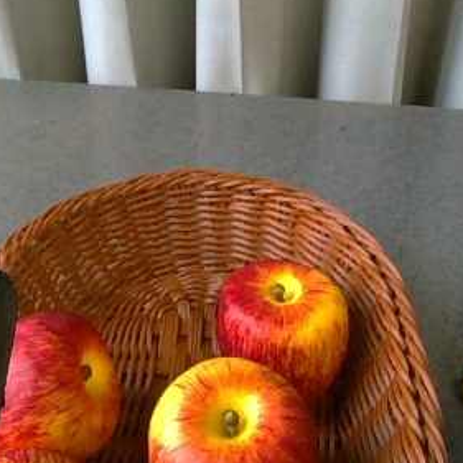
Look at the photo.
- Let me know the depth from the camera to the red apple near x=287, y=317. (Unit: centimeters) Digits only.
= 32.2
